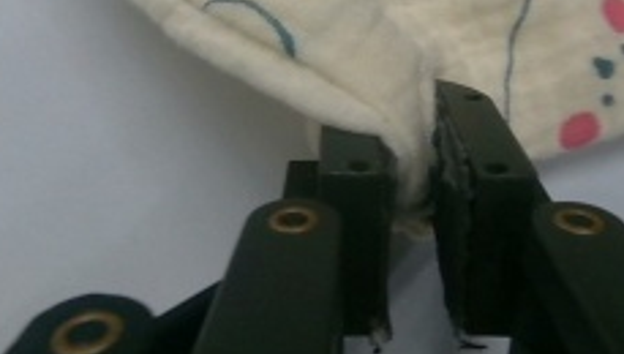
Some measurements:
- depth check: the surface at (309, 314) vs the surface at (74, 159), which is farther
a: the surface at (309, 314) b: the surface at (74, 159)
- b
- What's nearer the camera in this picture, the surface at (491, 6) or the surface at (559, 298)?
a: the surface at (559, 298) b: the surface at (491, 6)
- a
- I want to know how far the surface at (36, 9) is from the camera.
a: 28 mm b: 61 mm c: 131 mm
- c
